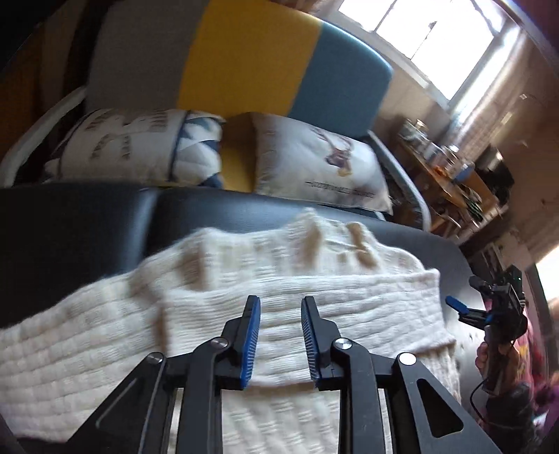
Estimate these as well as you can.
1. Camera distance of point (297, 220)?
Approximately 26.0 cm.
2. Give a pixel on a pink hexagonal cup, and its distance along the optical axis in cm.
Not in frame.
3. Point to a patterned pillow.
(139, 146)
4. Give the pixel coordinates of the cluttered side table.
(447, 174)
